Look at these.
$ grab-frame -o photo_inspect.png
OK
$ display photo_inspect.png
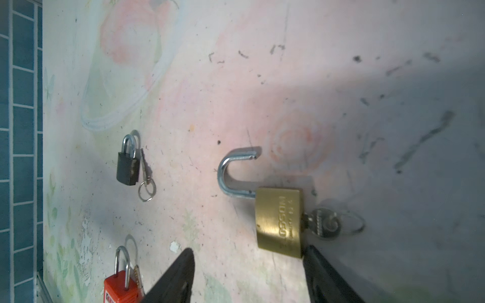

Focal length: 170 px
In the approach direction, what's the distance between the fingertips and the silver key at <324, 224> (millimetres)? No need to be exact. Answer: 5 mm
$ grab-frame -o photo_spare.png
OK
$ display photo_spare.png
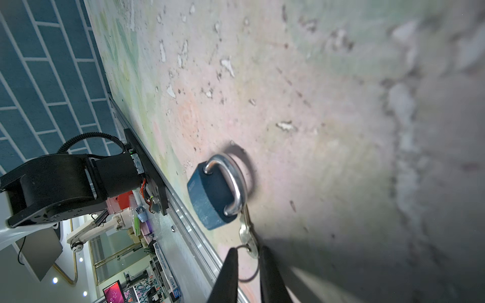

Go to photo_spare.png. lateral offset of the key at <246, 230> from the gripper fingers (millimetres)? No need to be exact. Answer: right by 1 mm
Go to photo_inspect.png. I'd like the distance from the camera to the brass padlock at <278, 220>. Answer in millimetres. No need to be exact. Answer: 94 mm
